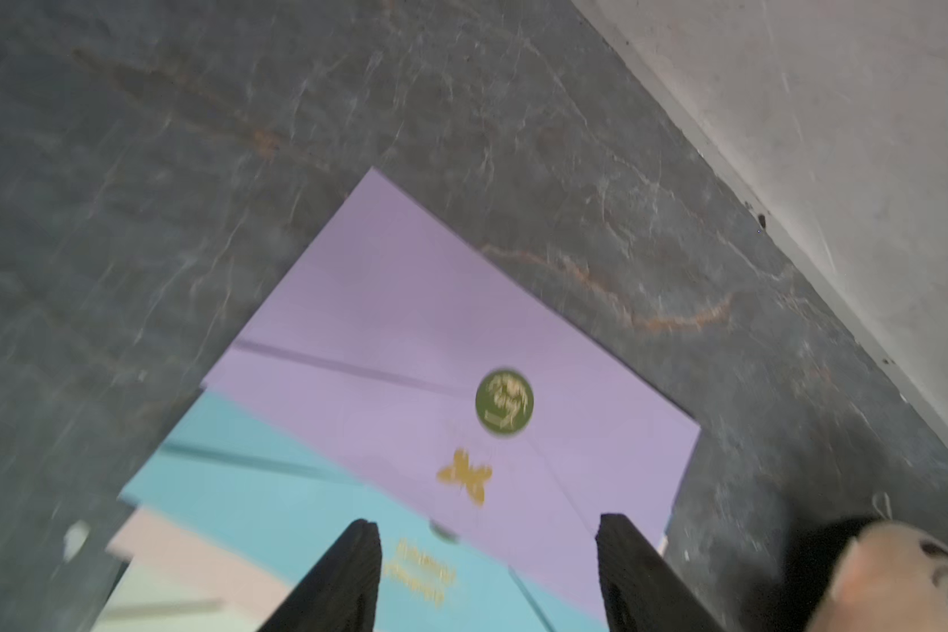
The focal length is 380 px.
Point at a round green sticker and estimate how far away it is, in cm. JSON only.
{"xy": [504, 402], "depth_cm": 19.0}
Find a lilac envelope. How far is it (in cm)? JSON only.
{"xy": [445, 331], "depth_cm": 18.4}
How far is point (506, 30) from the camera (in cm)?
20.7
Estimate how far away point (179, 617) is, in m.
0.144
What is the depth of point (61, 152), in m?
0.144
